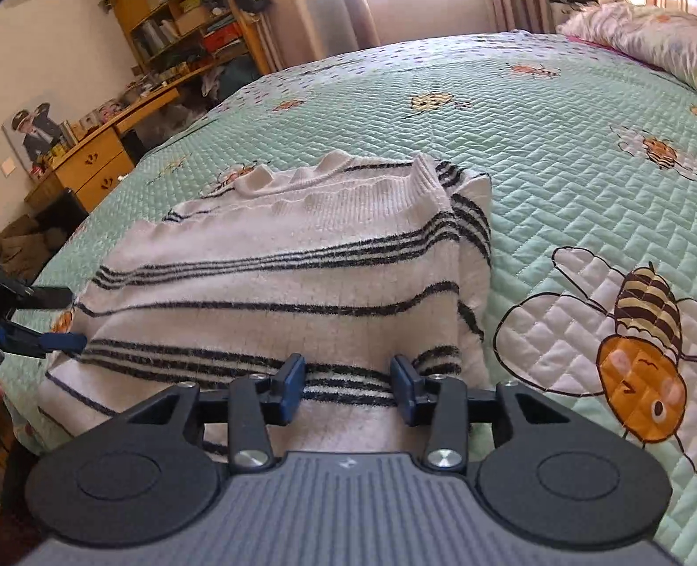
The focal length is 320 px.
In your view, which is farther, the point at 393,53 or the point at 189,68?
the point at 189,68

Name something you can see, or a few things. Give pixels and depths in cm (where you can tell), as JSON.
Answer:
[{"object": "white knit sweater", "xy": [283, 271]}, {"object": "green quilted bedspread", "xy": [547, 129], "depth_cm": 32.9}]

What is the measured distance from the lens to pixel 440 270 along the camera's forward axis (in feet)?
0.52

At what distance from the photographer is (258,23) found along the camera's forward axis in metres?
1.63

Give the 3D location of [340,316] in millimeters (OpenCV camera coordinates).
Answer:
(-4, 17, 169)

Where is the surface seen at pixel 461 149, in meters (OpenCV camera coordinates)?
(0.129, -0.151, 0.335)

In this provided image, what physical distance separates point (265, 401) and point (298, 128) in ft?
1.90

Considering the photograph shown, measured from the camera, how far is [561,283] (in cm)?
16.8

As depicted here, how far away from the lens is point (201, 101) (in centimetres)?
185.5

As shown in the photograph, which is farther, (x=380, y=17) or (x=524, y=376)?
(x=380, y=17)

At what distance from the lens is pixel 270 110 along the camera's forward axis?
0.78 m

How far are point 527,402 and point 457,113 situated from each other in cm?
46.5

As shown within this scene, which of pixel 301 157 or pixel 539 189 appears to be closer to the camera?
pixel 539 189

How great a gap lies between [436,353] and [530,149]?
0.999 feet

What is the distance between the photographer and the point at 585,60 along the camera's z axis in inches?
22.42

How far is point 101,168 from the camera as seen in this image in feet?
3.79

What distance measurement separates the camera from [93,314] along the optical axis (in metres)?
0.25

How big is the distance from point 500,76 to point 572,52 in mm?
534
